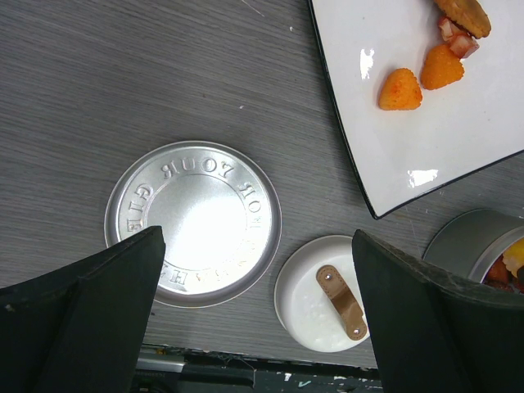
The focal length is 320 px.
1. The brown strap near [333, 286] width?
I'd say 0.018 m.
